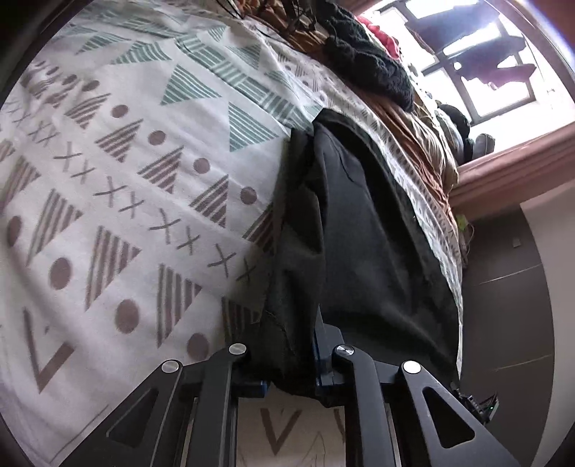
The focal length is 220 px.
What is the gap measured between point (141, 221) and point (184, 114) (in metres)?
0.114

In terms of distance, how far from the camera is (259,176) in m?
0.192

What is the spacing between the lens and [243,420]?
4.41 inches

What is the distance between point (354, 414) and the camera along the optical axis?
0.049m

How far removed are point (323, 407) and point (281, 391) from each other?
2.12 inches

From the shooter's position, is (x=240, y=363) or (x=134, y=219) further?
(x=134, y=219)

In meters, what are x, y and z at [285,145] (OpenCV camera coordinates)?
(-0.004, -0.120, 0.233)

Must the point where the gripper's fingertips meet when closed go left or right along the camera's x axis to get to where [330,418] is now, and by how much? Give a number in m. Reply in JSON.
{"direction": "right", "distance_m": 0.039}

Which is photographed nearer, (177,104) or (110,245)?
(110,245)

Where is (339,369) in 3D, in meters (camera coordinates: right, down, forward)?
(0.020, 0.047, 0.075)

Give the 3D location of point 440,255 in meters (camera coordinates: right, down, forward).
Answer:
(0.491, 0.020, 0.590)

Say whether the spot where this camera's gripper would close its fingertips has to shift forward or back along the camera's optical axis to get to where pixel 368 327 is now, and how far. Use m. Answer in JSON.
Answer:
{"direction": "forward", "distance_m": 0.070}

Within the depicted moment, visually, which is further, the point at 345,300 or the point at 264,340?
the point at 345,300

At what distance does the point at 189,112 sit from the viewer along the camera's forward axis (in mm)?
160

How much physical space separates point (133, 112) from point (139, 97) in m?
0.022

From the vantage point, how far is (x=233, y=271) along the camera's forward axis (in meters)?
0.148

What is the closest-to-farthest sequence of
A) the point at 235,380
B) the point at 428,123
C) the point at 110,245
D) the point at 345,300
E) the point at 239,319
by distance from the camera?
the point at 235,380 < the point at 110,245 < the point at 239,319 < the point at 345,300 < the point at 428,123

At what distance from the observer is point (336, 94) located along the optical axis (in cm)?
38.8

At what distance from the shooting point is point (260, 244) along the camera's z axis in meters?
0.170

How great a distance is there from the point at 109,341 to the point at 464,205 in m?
1.987

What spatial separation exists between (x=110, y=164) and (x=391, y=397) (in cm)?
20.1

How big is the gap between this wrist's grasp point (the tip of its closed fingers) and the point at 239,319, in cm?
3.5

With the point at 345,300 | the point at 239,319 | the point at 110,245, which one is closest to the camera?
the point at 110,245

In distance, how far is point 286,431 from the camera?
128 mm

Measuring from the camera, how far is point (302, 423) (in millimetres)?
139

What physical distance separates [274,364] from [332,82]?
557 mm

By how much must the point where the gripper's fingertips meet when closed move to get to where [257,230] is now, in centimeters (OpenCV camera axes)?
(-2.5, -5.0, 4.2)
